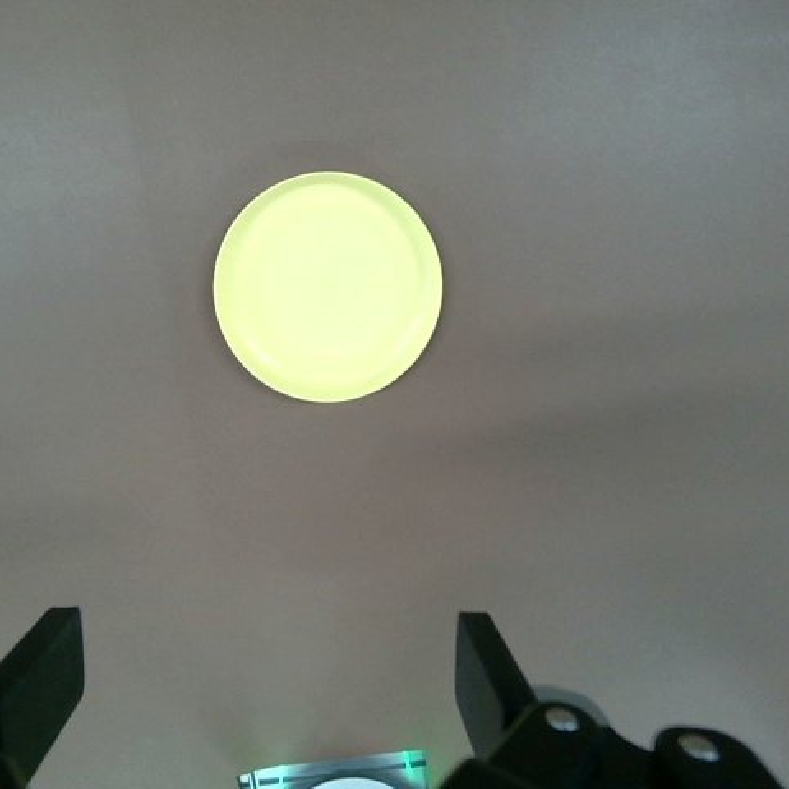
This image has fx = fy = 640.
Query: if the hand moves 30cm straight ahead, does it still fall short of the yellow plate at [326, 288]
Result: Yes.
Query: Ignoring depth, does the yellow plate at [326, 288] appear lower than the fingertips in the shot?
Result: No.
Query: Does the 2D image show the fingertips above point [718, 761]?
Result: Yes.
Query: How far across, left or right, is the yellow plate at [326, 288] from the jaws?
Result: 2.1cm to the right.
